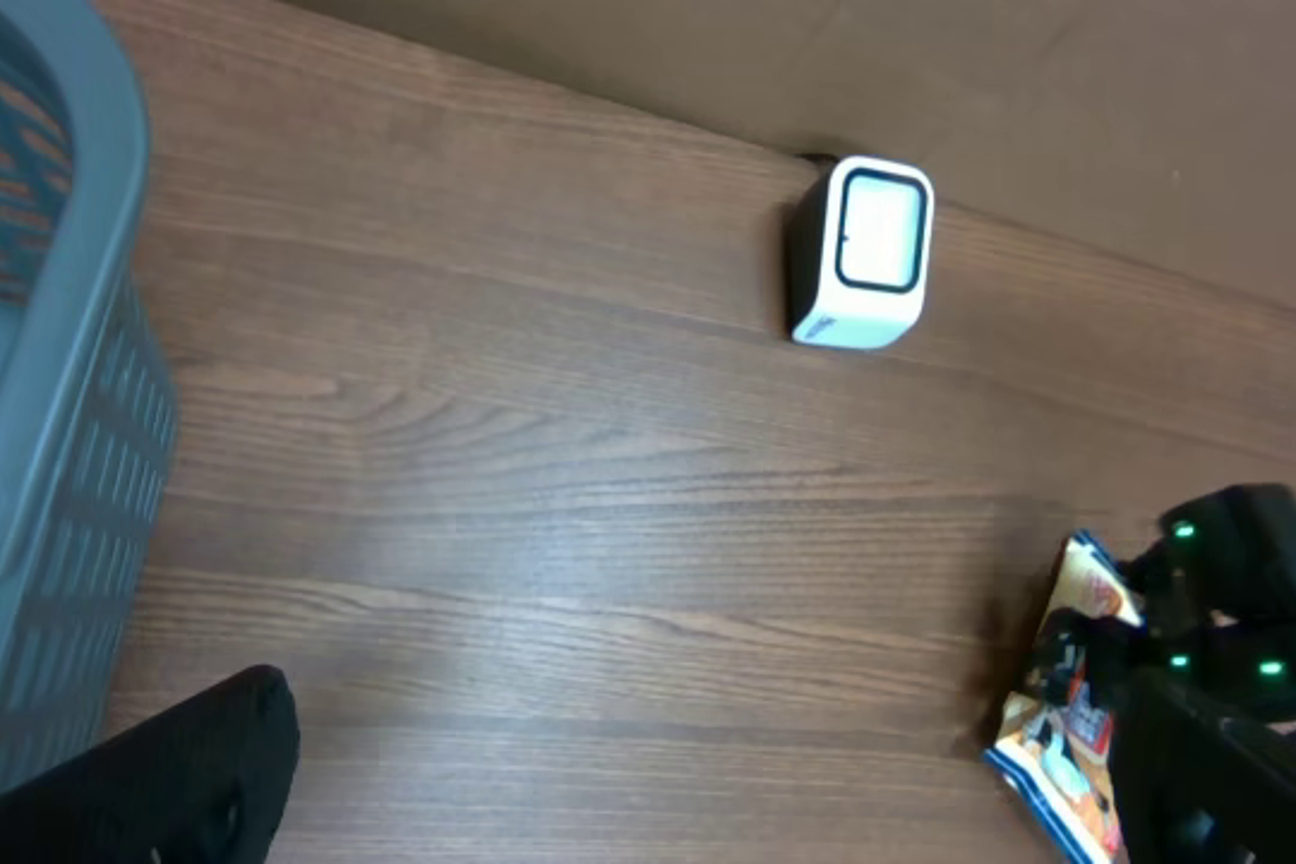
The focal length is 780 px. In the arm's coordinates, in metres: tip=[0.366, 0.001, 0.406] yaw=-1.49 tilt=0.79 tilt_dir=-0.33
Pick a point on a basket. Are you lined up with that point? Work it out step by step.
Basket: at (44, 373)
Where the gripper would land if it went straight down: (428, 646)
Error right in the image ≈ -0.119 m
Error up in the image ≈ 0.071 m
Image right, in the arm's axes = (cos(yaw), sin(yaw)) = (cos(-1.49), sin(-1.49)) = (0.081, -0.997)
Image up, in the arm's axes = (-sin(yaw), cos(yaw)) = (0.997, 0.081)
Move = error right * image right + error up * image up = -0.119 * (0.081, -0.997) + 0.071 * (0.997, 0.081) = (0.061, 0.124) m
New position = tip + move = (0.366, 0.001) + (0.061, 0.124) = (0.427, 0.125) m
Length of the move = sqrt(0.061^2 + 0.124^2) = 0.138 m
Lined up (within 0.02 m)? 0.138 >= 0.02, so no
